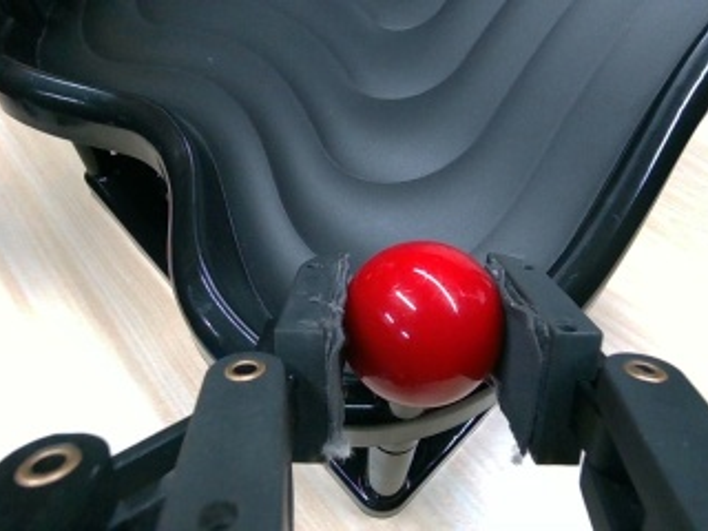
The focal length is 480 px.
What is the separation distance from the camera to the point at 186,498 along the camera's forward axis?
0.162 feet

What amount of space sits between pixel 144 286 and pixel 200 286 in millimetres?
154

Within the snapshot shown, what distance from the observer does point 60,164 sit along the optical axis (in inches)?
12.78

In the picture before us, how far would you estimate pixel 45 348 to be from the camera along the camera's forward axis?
0.796 feet

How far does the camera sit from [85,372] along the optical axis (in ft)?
0.771

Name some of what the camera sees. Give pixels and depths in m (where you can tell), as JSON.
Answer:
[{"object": "black tray", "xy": [401, 100]}, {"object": "red ball", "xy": [425, 319], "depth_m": 0.085}]

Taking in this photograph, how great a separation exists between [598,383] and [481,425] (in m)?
0.162

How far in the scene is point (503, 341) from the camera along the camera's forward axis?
0.090 meters

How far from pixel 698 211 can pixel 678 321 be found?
0.322 feet

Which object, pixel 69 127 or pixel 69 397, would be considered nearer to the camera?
pixel 69 127

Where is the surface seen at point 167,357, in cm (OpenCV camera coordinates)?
(-9.1, 4.5, 24.0)

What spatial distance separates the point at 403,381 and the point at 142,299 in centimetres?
21.2

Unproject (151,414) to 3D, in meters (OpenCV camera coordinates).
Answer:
(-0.092, 0.068, 0.222)

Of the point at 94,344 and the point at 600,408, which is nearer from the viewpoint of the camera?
the point at 600,408

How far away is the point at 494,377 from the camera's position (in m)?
0.093

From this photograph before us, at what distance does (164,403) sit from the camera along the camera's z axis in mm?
226

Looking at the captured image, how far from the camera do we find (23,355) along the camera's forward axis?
240mm

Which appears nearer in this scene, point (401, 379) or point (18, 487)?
point (18, 487)
